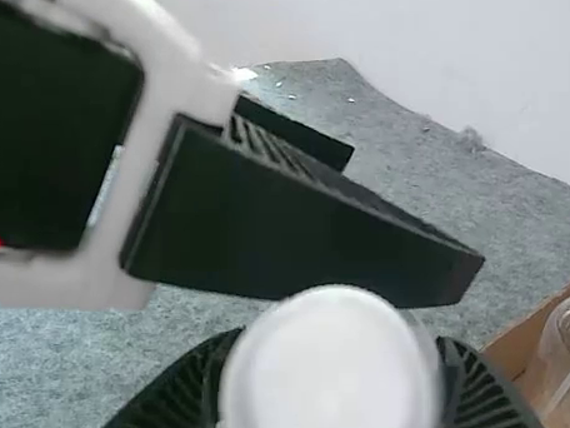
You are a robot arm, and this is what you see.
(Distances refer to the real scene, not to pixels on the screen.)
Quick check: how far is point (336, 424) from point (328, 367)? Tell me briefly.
Roughly 1.0 centimeters in a straight line.

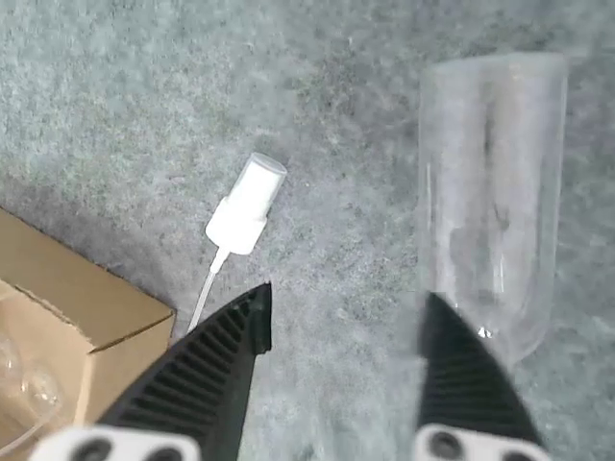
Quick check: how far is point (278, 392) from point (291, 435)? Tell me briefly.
Roughly 2.3 centimeters in a straight line.

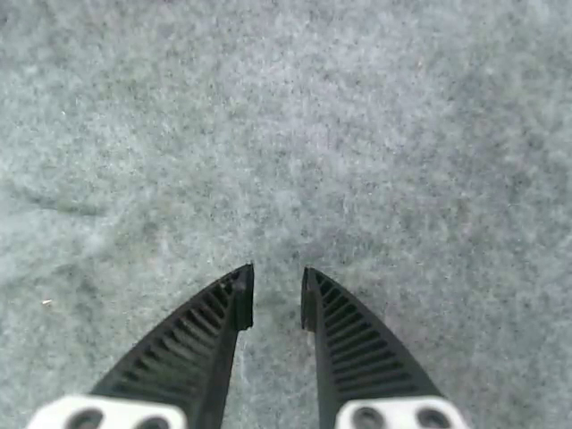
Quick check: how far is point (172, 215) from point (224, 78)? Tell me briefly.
Roughly 5.7 centimeters in a straight line.

